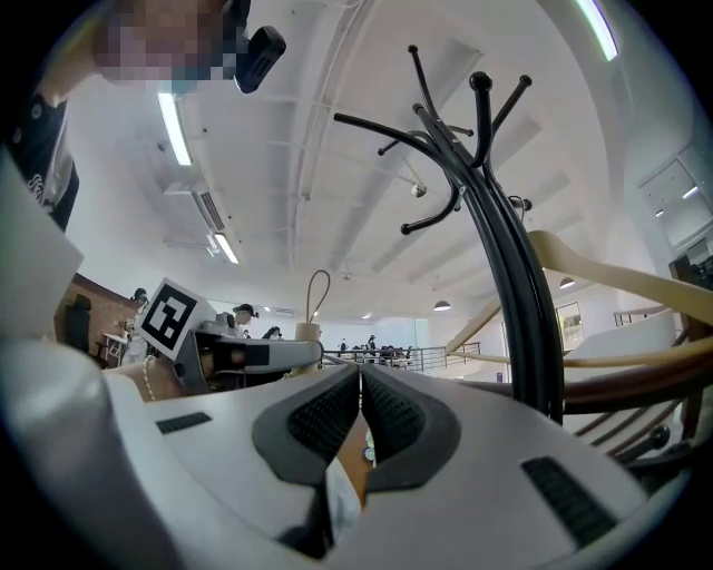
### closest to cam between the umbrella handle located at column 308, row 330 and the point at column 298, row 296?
umbrella handle located at column 308, row 330

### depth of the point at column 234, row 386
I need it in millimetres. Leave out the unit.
134

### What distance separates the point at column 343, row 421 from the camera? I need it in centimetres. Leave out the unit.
8.2

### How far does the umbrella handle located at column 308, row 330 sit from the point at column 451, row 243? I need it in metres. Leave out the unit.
4.491

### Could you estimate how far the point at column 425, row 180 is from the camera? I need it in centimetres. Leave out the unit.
243.3

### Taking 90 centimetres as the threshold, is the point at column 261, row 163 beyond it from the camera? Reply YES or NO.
YES

